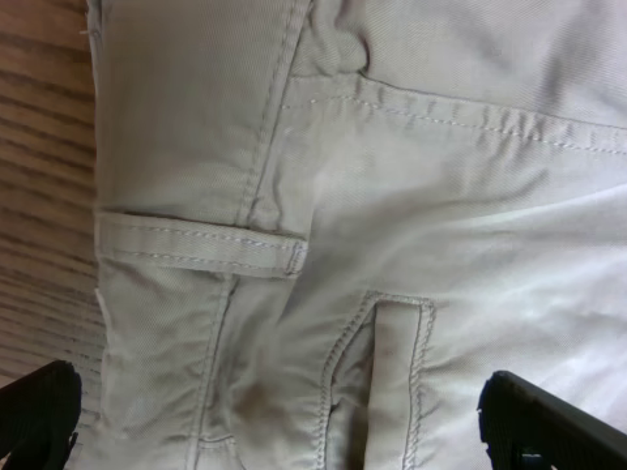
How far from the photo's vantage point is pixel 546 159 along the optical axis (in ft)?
0.490

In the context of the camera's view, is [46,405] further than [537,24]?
No

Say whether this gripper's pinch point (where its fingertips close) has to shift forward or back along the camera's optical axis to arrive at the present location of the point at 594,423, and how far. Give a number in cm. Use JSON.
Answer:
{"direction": "back", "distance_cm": 2.5}

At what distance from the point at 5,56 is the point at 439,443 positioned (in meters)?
0.198

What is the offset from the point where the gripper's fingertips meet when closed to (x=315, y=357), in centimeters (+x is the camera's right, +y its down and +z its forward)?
(0.8, 0.9, 5.6)

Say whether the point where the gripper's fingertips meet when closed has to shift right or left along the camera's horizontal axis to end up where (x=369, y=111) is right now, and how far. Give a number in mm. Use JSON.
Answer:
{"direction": "right", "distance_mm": 24}

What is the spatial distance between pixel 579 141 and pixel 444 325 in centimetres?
7.8

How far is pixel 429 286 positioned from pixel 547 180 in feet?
0.180

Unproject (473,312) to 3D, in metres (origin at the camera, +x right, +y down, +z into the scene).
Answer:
(0.059, 0.029, 0.160)

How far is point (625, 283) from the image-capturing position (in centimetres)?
17.1

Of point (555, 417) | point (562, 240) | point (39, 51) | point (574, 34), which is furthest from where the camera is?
point (562, 240)

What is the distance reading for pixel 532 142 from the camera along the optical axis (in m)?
0.146

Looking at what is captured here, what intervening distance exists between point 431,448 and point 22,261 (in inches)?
6.40

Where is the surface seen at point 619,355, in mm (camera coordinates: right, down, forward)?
(124, 49, 179)

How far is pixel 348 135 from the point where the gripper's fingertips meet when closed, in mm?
78

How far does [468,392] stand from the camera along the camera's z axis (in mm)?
165

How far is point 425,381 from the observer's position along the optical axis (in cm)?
16.0

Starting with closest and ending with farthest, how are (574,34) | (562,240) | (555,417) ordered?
(555,417) < (574,34) < (562,240)

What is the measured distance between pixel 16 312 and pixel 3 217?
0.109 ft

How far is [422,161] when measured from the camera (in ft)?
0.467

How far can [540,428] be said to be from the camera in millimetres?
77

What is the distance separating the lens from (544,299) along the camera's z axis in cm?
16.6

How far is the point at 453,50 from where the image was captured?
0.444 ft

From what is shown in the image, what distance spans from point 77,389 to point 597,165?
0.175m

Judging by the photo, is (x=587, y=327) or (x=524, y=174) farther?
(x=587, y=327)

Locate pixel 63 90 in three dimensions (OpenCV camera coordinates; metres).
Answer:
(-0.076, -0.044, 0.123)

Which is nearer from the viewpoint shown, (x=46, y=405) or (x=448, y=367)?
(x=46, y=405)
